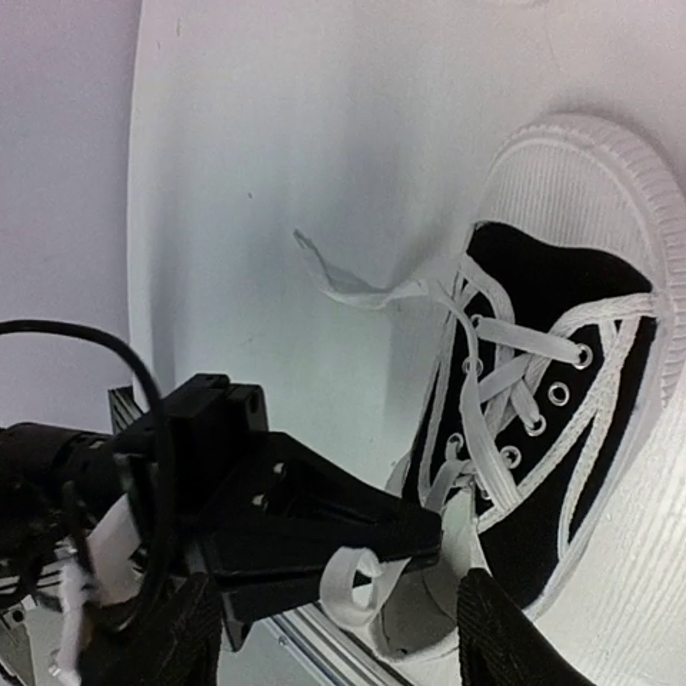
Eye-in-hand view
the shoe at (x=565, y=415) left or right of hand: right
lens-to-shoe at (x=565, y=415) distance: 16 centimeters
